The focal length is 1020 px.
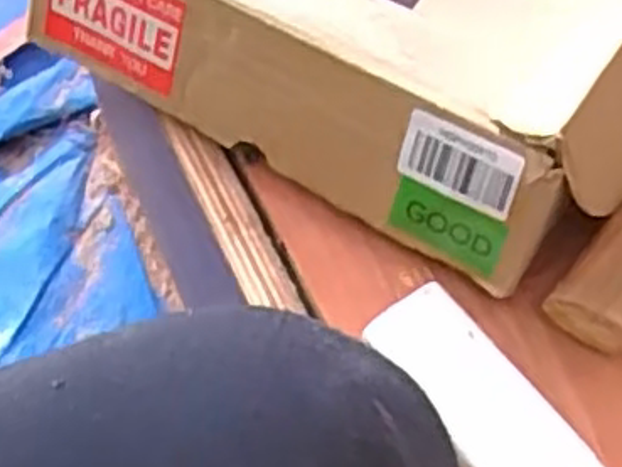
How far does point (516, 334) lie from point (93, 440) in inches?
8.01

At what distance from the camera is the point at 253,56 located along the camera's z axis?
1.407ft

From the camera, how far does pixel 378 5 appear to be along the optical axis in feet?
1.376

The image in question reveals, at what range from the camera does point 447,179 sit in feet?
1.329

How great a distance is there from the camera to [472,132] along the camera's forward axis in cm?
39.2

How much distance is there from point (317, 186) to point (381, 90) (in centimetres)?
6.1

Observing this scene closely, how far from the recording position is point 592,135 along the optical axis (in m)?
0.394

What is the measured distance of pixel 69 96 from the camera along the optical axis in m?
0.882

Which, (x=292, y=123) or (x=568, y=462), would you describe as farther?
(x=292, y=123)

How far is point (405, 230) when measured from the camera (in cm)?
43.3

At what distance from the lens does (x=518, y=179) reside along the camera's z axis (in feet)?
1.269

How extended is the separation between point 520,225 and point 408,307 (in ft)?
0.188

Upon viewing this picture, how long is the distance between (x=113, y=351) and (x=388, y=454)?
0.088 m

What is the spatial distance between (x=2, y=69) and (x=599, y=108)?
631 millimetres

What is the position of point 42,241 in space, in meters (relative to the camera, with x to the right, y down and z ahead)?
(-0.215, 0.005, 0.845)

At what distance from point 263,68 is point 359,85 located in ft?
0.155

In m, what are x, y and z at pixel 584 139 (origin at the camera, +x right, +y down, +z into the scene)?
(0.106, -0.037, 0.389)

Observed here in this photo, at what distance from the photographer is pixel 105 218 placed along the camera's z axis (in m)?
0.849

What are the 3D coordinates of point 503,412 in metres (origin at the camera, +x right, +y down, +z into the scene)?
(0.074, 0.068, 0.396)
